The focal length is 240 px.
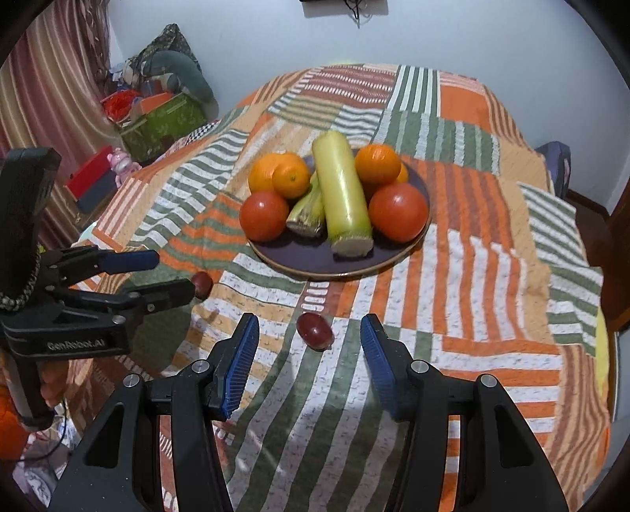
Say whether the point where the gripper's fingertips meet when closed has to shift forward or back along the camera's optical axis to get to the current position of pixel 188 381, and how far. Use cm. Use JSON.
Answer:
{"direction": "back", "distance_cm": 6.3}

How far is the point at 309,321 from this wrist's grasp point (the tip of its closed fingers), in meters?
0.025

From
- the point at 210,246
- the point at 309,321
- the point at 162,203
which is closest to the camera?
the point at 309,321

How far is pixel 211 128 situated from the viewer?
0.476m

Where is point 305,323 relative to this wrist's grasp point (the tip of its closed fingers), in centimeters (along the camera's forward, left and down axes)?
(2.5, 0.3, 0.4)

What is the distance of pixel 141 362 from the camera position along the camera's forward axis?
0.519 ft

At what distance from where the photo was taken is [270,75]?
1.071 meters

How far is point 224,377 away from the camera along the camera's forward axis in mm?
71

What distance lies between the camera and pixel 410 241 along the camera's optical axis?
0.602 feet

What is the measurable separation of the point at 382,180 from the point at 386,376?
0.480 feet

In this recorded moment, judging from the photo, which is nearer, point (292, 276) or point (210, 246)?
point (292, 276)

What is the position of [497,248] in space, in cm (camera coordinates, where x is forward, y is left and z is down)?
(17.2, -17.4, -1.1)

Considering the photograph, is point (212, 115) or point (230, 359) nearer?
point (230, 359)

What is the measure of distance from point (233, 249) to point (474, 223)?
235mm

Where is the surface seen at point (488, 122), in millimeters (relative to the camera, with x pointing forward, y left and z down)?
(317, -351, -270)

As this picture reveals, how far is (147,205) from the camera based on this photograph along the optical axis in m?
0.319

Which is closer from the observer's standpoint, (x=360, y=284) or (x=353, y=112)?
(x=360, y=284)

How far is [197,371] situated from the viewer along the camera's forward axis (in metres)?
0.072

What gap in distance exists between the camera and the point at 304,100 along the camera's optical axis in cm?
39.0

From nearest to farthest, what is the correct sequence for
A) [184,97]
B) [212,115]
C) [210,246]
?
[210,246] < [184,97] < [212,115]

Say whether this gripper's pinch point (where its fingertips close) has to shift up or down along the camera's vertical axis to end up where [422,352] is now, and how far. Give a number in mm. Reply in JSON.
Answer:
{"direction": "down", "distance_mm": 22}

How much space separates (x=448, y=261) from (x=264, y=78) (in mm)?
1437

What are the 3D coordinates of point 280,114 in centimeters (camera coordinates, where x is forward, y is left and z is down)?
(36.6, 4.6, -25.3)

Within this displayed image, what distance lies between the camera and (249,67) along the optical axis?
1.042m

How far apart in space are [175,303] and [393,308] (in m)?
0.150

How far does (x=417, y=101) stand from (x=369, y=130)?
154 mm

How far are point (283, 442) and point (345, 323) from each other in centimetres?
8.9
